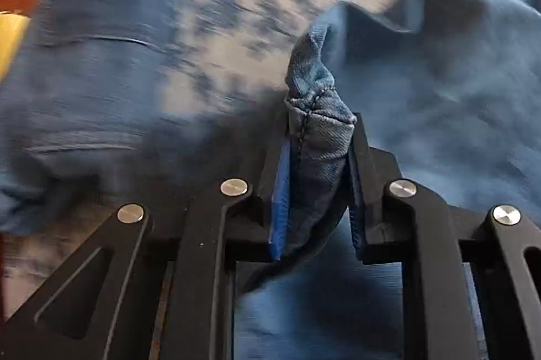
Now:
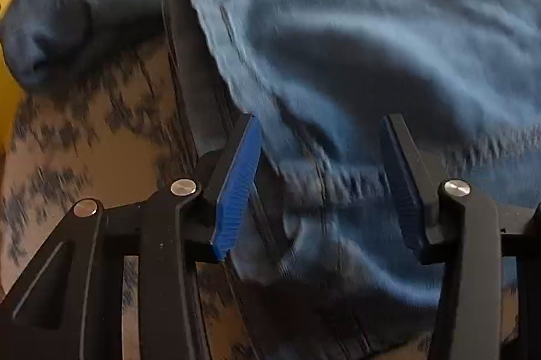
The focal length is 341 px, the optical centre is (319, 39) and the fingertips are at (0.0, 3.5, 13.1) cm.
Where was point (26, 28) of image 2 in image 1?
out of view
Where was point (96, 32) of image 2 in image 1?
[59, 180]
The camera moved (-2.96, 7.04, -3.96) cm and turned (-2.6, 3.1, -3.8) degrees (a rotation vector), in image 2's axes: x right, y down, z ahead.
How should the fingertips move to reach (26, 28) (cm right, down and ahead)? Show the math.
Match in image 1: out of view, so can't triangulate
Depth by eye: about 14.7 cm
Right of the camera: about -17.5 cm
Down from the camera: about -0.7 cm
Offset = (right, down, depth) - fingertips = (-17.5, -0.7, 14.7) - (0.0, 3.5, 13.1) = (-17.5, -4.2, 1.6) cm
Between the fingers? no
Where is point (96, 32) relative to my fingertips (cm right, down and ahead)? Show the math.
Match in image 1: (59, 180)
Lens distortion: too large to triangulate
Depth by eye: about 17.6 cm
Right of the camera: about -13.6 cm
Down from the camera: about -0.5 cm
Offset = (right, down, depth) - fingertips = (-13.6, -0.5, 17.6) - (0.0, 3.5, 13.1) = (-13.6, -4.0, 4.5) cm
Between the fingers? no
